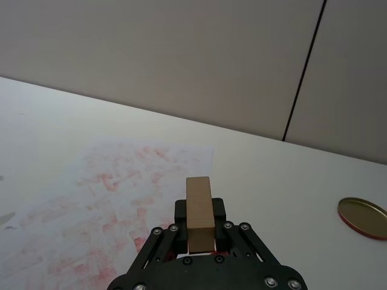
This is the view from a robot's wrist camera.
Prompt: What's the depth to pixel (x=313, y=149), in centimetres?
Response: 44.5

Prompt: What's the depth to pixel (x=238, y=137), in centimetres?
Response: 46.3

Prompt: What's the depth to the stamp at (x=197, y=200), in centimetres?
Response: 15.8

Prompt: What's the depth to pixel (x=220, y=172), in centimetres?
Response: 36.1

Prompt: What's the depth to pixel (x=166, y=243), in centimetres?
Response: 13.2

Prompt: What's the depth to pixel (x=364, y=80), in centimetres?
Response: 39.5

